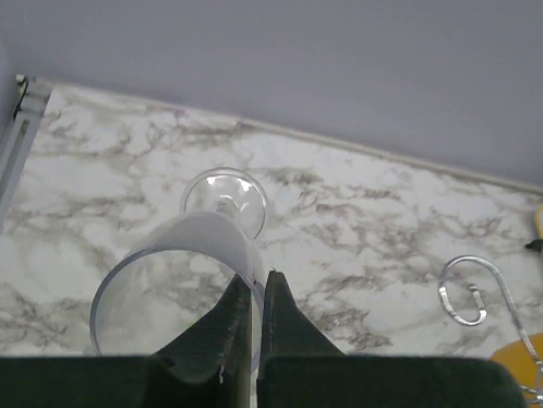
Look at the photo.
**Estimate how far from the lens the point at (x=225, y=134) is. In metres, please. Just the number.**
0.702

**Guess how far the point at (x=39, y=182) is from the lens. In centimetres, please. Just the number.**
58.4

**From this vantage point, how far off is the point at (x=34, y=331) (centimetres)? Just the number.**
50.1

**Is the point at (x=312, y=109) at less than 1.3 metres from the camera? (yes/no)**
Yes.

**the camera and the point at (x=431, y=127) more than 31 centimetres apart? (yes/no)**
Yes.

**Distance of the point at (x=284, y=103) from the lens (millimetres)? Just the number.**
691

